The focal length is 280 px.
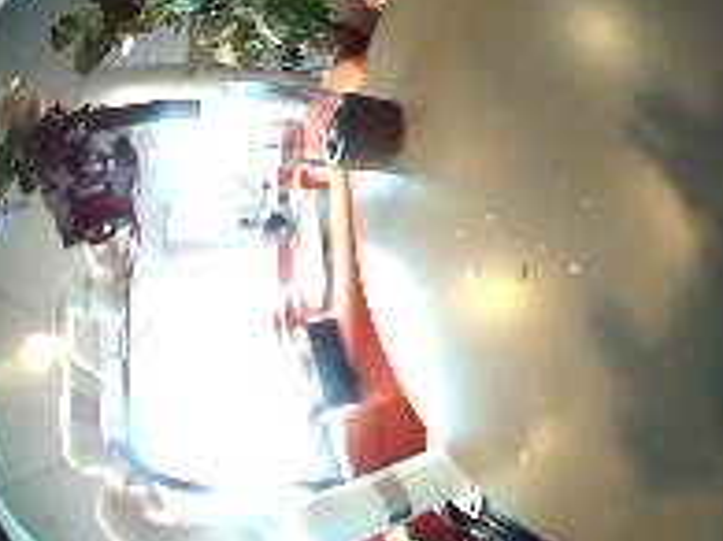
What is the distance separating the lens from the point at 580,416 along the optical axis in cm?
15.9

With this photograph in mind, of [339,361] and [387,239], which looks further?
[339,361]

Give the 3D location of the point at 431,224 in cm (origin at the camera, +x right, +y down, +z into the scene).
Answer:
(8.5, -5.7, 32.8)

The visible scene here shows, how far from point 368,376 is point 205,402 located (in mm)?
4312

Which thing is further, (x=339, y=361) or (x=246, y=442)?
(x=246, y=442)

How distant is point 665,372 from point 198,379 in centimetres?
540.0

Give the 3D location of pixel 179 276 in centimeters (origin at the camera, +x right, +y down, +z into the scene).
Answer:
(-337.3, 13.5, 481.5)

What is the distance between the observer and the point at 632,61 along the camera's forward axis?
0.092 metres

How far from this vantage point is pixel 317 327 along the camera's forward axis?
1.195 metres

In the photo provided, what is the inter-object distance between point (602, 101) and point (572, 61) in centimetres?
4.6

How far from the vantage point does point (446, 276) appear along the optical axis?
0.311m

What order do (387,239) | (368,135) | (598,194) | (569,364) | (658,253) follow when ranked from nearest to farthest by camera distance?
(658,253)
(598,194)
(569,364)
(368,135)
(387,239)

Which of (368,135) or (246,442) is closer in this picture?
(368,135)

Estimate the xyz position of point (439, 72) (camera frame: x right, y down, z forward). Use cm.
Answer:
(8.6, -24.7, 28.6)

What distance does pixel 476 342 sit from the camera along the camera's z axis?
0.271 metres

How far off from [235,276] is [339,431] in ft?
14.008

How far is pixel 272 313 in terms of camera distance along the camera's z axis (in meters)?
5.326

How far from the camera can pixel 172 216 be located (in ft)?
15.488

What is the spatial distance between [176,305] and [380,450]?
4.812 meters

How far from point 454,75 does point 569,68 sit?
152mm

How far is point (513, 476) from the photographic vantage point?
225 mm

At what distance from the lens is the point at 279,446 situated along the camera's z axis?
4223mm

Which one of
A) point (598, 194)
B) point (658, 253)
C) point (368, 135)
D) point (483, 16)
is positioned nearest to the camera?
point (658, 253)
